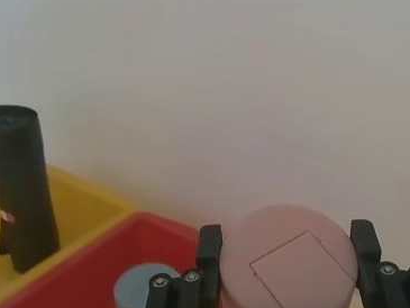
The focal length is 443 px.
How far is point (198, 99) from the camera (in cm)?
40.1
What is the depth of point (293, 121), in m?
0.357
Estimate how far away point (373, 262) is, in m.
0.156
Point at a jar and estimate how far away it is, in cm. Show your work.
Pixel: (283, 274)
Opposite edges: (222, 274), (356, 263)
Apparent span = sqrt((356 - 222)^2 + (274 - 263)^2) = 134 px
True span ≈ 4.7 cm
Depth = focal length * true span / apparent span = 443 * 4.7 / 134 = 15.5 cm
